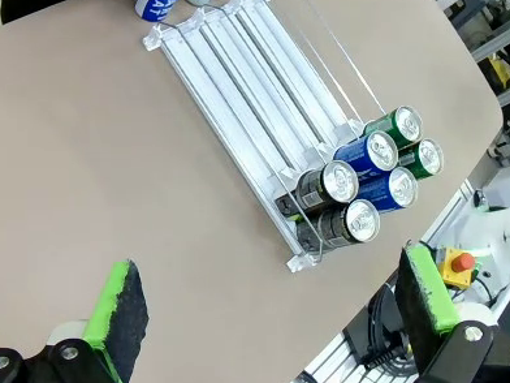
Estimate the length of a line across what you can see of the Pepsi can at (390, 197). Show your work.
Actual size ~ 4.5 cm
Endpoints: (382, 176), (396, 209)
Size in the image = sqrt((396 - 382)**2 + (209 - 176)**2) = 36 px
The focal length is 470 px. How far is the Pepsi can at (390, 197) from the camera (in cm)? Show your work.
Distance = focal length * actual size / size in the image = 470 * 4.5 / 36 = 58.8 cm
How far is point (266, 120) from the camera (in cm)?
67.1
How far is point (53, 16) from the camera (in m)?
0.588
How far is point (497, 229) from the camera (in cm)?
88.4
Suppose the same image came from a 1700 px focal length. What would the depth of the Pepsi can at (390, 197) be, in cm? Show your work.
Distance = focal length * actual size / size in the image = 1700 * 4.5 / 36 = 212.5 cm
